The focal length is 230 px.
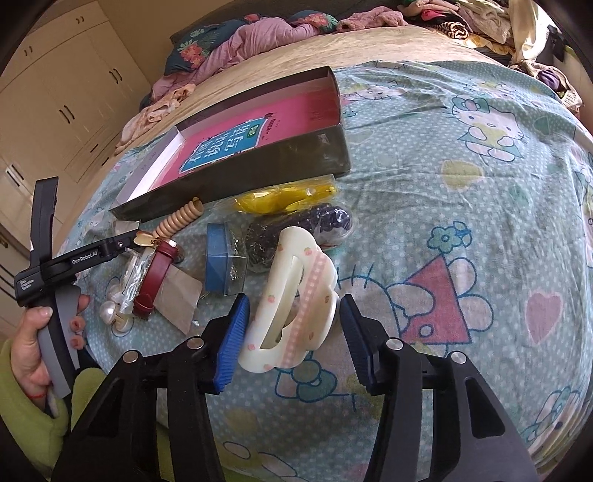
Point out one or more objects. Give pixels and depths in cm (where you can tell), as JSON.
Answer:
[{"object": "blue-lidded clear case", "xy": [221, 260]}, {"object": "burgundy-strap watch", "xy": [159, 274], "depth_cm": 15.5}, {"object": "yellow bag", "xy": [286, 200], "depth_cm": 13.7}, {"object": "dark open box", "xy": [237, 178], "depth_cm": 17.8}, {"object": "beige spiral hair tie", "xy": [181, 219]}]

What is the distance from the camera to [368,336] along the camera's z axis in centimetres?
7.8

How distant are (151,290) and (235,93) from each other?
0.523 m

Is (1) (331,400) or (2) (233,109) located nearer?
(1) (331,400)

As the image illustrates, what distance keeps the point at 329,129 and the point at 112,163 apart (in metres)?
1.120

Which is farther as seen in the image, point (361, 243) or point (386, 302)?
point (361, 243)

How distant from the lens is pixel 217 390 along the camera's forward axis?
0.061 metres

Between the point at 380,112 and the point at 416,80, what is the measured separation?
120 millimetres

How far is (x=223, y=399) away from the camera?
111mm

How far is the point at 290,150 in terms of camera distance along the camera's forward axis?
0.502 feet

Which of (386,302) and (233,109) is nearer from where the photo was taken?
(386,302)

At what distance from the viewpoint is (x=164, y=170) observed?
0.317 m

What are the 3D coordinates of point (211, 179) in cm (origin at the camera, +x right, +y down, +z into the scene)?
(-7.0, -5.4, 17.9)

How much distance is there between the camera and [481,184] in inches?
4.57

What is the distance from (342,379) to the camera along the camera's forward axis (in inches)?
3.85

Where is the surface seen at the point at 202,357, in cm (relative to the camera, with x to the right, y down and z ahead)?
(-3.3, 4.1, 7.0)

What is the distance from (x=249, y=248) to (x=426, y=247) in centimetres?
11.1

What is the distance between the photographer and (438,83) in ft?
0.699
